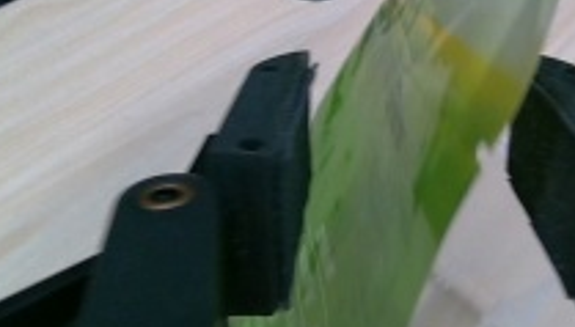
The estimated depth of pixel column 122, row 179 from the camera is 28 cm.
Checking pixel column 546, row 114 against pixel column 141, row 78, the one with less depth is pixel column 546, row 114.
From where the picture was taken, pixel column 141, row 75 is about 31 cm away.
